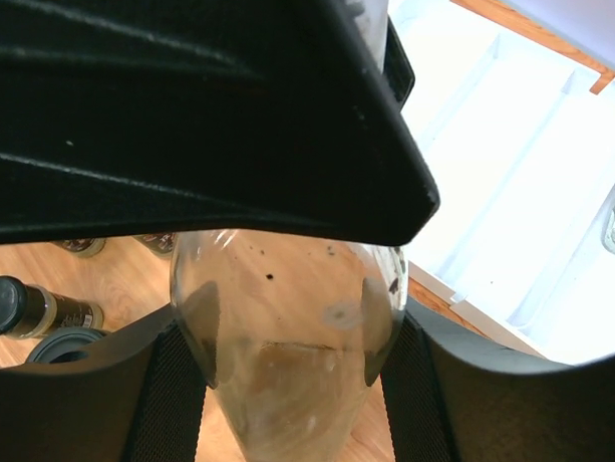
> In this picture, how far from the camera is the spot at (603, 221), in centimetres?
About 36.1 cm from the camera.
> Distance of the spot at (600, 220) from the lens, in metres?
About 0.362 m from the camera.
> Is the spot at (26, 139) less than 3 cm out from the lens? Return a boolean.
False
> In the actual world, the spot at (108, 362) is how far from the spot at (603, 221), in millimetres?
It's about 426 mm.
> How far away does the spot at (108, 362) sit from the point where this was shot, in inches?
I'd say 2.7 in.
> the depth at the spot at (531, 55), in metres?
It's 0.398 m away.
